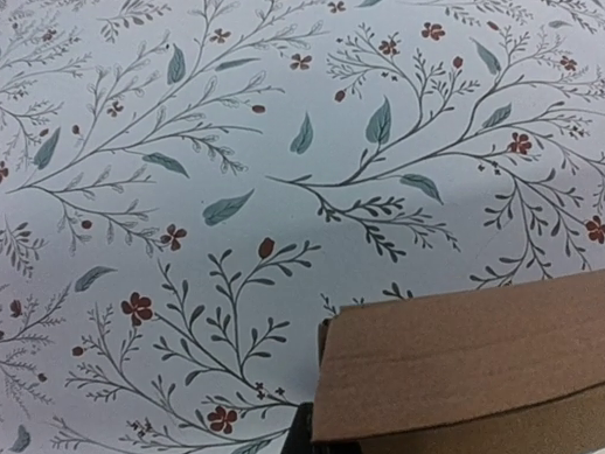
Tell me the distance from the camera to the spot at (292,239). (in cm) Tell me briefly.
Estimated at 21.2 cm.

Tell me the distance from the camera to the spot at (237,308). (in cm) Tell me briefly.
Estimated at 20.6 cm.

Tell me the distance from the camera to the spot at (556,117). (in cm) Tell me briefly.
Estimated at 21.6 cm.

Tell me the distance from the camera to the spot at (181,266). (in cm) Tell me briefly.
Estimated at 21.4 cm.

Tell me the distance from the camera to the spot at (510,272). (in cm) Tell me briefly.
Estimated at 19.8 cm.

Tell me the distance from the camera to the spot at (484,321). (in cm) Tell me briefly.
Estimated at 10.5 cm.

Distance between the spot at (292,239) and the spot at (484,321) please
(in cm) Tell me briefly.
roughly 12.4 cm

